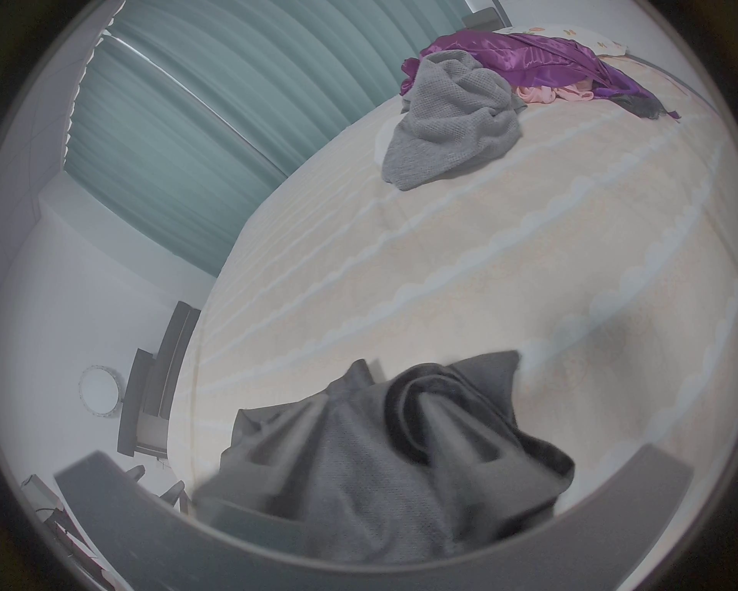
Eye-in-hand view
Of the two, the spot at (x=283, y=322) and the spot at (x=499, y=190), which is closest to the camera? The spot at (x=499, y=190)
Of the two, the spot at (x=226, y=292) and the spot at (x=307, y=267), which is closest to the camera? The spot at (x=307, y=267)
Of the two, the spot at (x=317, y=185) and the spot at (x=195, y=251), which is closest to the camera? The spot at (x=317, y=185)
